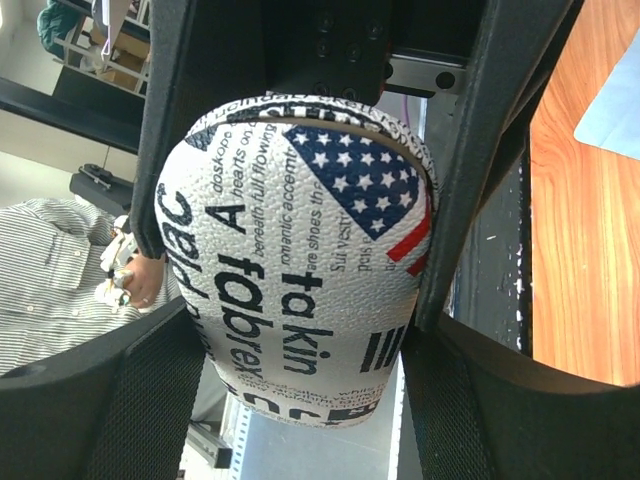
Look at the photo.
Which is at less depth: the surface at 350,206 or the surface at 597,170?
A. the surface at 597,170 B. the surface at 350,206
B. the surface at 350,206
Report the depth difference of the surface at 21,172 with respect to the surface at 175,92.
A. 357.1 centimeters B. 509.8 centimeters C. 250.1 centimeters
A. 357.1 centimeters
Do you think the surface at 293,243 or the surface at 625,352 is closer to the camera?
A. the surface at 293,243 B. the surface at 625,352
A. the surface at 293,243
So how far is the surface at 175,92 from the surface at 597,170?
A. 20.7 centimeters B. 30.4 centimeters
B. 30.4 centimeters
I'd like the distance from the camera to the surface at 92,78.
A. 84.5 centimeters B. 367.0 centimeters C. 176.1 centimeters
B. 367.0 centimeters
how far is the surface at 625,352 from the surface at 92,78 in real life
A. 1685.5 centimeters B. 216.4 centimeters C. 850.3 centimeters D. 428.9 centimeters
D. 428.9 centimeters
